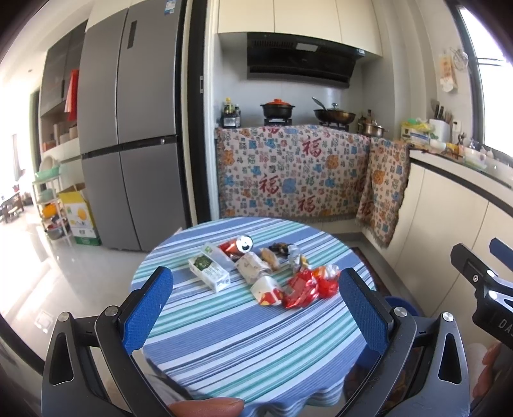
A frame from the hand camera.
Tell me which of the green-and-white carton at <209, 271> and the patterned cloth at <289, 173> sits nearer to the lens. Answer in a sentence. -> Between the green-and-white carton at <209, 271> and the patterned cloth at <289, 173>, the one that comes first in depth is the green-and-white carton.
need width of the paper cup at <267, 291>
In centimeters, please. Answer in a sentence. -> A gripper closing on the paper cup at <267, 291> needs an opening of about 6.3 cm.
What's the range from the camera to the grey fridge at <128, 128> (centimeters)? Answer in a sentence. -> The grey fridge at <128, 128> appears at a camera distance of 89.6 cm.
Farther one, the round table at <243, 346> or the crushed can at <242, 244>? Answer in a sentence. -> Measured from the camera, the farther of the round table at <243, 346> and the crushed can at <242, 244> is the crushed can.
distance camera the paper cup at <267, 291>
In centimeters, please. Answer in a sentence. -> The paper cup at <267, 291> has a depth from the camera of 41.9 cm.
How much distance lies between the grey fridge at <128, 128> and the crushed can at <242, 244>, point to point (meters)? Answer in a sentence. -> Measured in 3D, the distance from the grey fridge at <128, 128> to the crushed can at <242, 244> is 0.972 m.
